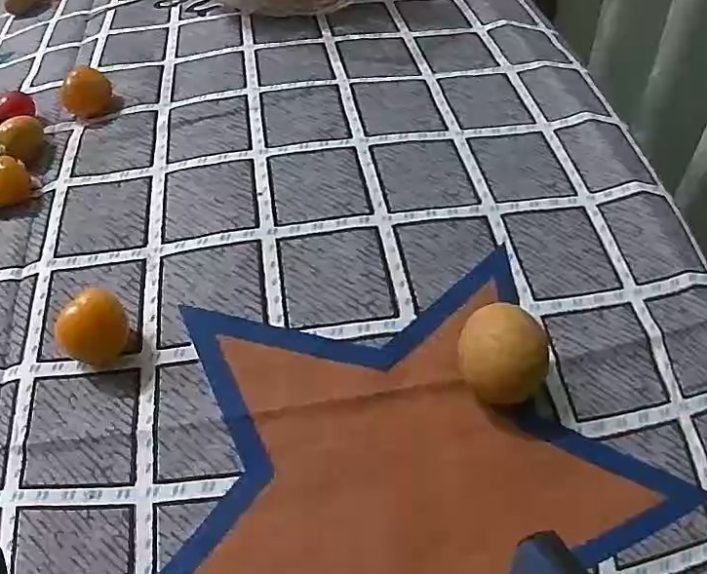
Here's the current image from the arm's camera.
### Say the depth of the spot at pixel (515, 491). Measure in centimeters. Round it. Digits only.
15

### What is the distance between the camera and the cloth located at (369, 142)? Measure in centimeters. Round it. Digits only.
23

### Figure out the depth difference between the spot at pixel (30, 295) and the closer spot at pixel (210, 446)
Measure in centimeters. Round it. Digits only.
3

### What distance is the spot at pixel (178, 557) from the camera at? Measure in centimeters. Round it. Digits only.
13

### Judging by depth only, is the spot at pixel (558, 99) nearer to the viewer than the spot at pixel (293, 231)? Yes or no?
No

